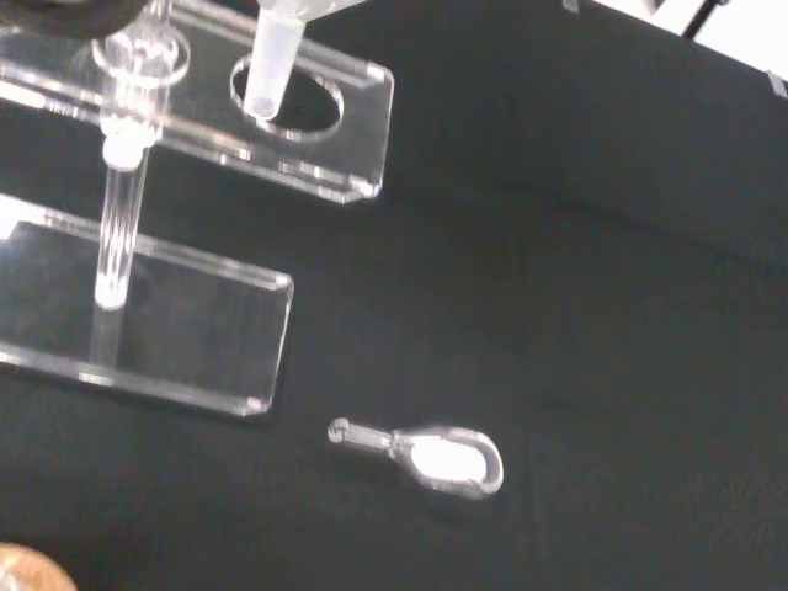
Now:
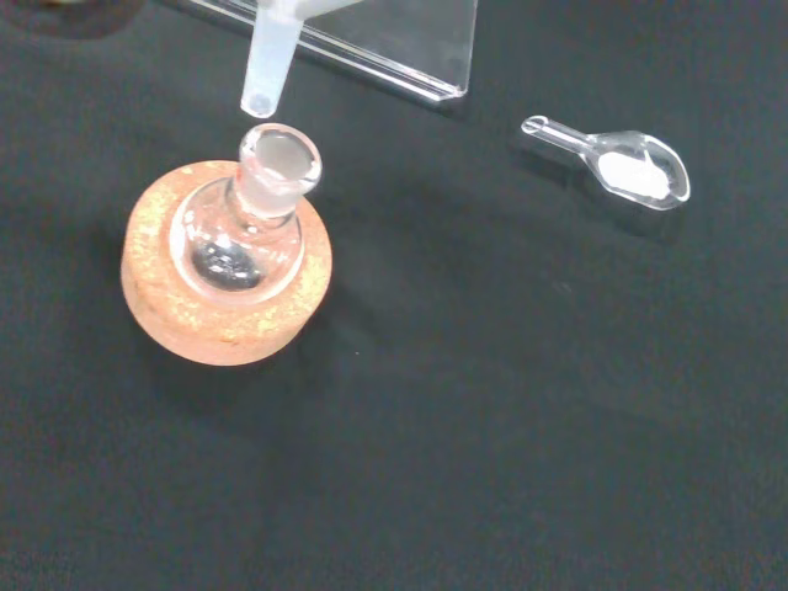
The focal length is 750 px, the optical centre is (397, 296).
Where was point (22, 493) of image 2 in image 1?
out of view
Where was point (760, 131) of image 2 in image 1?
[585, 391]
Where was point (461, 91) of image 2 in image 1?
[265, 404]
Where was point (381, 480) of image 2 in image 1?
out of view
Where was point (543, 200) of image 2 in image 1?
[349, 506]
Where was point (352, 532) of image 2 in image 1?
out of view
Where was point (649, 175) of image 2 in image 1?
[460, 464]
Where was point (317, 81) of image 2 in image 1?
[118, 417]
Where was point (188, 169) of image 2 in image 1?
out of view
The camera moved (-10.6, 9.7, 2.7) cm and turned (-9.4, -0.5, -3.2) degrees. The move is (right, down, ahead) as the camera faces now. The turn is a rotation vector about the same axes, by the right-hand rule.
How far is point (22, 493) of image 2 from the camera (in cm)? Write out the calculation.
In image 1: out of view, so can't triangulate
Estimated depth ≈ 25.7 cm
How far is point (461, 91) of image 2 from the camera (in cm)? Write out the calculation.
In image 1: (265, 404)
Lens distortion: small
With the camera's turn undone = (265, 404) rotated by (9.4, 0.5, 3.2) degrees = (271, 273)
Parallax in x = 271 - 461 = -190 px
Pixels from centre = 271 - 397 = -126 px
Depth = (focal length * move right - pixels from centre * move ahead) / parallax = (750 * (-10.6) - (-126) * 2.7) / (-190) = (-7950 - (-340.2)) / (-190) = -7609.8 / (-190) = 40.1 cm
